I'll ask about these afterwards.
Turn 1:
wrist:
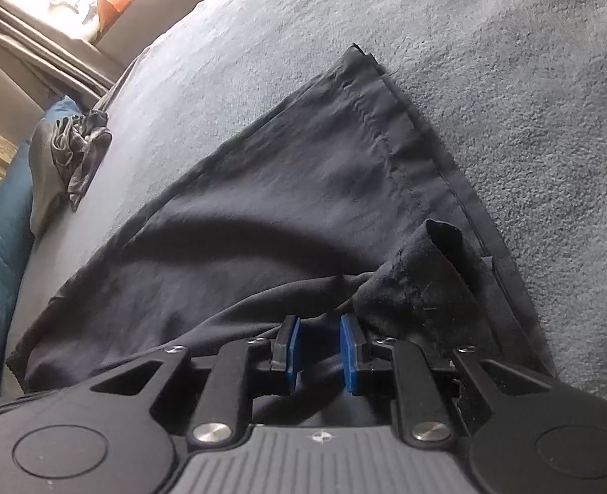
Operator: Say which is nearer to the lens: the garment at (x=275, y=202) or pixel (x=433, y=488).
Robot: Pixel (x=433, y=488).
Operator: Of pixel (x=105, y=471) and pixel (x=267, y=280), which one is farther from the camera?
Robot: Pixel (x=267, y=280).
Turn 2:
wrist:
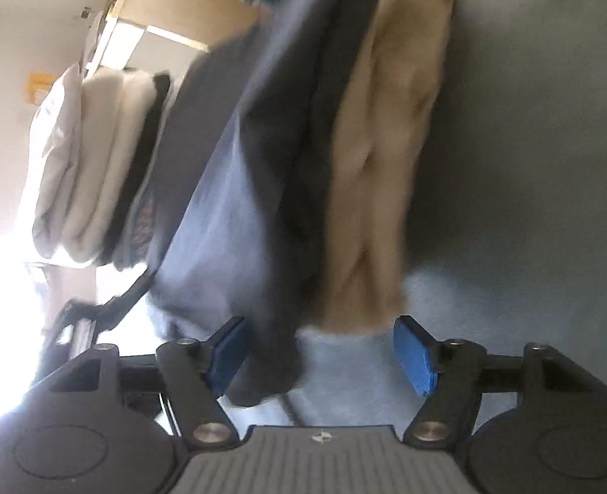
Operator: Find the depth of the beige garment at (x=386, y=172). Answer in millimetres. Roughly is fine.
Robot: 175 millimeters.
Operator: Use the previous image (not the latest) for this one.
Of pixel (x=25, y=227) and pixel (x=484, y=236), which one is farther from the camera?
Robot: Pixel (x=25, y=227).
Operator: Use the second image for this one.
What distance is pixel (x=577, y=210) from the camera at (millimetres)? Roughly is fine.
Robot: 136 millimeters.
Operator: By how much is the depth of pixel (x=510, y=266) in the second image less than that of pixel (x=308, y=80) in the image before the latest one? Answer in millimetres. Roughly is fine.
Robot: 82 millimeters.
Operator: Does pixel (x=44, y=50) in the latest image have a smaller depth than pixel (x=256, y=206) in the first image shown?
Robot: Nope.
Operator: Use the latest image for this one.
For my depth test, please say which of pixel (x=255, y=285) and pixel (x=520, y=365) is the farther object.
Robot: Pixel (x=255, y=285).
